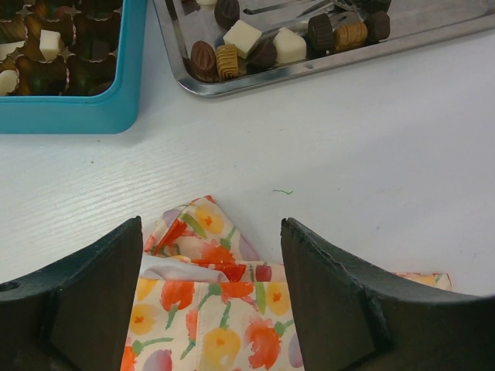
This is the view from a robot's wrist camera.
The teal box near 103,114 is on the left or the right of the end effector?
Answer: left
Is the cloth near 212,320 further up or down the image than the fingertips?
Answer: Down
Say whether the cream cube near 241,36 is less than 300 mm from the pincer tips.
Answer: Yes
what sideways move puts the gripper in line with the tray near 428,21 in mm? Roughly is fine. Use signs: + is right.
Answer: +218
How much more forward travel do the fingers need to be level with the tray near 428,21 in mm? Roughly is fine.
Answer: 259
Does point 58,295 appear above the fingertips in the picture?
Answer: No
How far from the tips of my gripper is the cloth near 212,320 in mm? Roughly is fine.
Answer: 119
